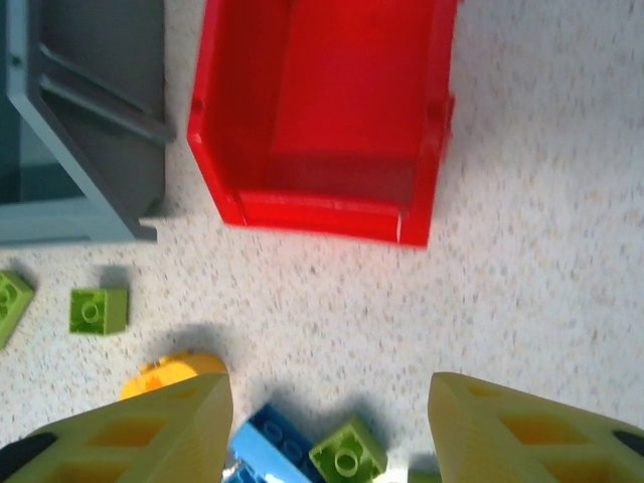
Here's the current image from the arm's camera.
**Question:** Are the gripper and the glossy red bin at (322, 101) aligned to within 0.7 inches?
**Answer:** No

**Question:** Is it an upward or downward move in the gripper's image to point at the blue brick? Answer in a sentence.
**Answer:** The gripper, to aim squarely at the blue brick, must move in the image down.

